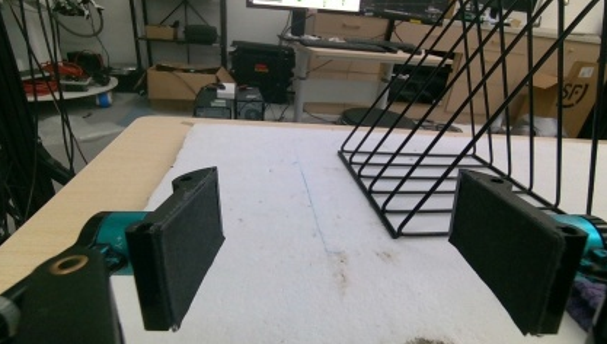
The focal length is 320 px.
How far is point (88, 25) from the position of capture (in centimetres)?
269.3

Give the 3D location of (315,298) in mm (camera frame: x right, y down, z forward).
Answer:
(7, 76, 191)

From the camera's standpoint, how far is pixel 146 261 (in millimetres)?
66

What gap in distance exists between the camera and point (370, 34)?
2519 mm

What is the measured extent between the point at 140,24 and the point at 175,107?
3.455 feet

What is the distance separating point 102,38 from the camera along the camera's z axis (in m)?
2.77

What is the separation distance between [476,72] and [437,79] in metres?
0.34

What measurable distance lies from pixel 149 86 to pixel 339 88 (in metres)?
1.42

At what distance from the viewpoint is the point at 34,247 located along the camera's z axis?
234 mm

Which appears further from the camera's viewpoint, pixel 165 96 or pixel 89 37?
pixel 89 37

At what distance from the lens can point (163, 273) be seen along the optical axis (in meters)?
0.07

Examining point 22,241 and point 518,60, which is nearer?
point 22,241

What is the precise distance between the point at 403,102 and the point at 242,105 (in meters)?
1.72

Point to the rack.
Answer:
(463, 143)

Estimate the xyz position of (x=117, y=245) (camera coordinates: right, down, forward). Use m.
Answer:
(-0.043, 0.017, 0.073)

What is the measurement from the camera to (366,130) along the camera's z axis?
489mm

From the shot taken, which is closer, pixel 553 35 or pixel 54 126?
pixel 54 126

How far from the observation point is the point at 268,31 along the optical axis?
2.96 metres
